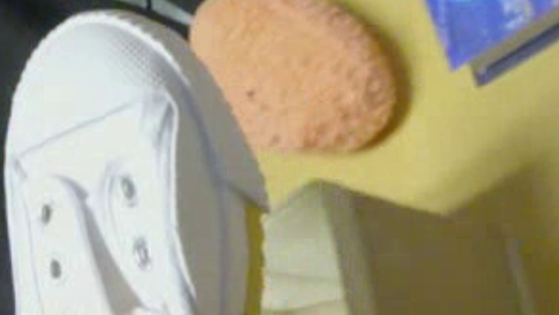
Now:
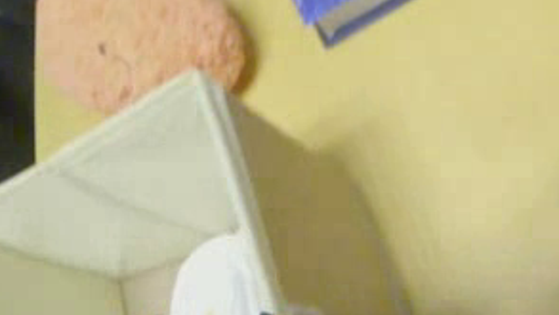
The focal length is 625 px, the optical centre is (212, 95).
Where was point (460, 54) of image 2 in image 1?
out of view
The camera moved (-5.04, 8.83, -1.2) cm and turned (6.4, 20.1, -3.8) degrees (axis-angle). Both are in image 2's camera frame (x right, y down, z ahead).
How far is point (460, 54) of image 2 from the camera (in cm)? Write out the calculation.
Match in image 1: out of view, so can't triangulate
Depth ~ 38.8 cm
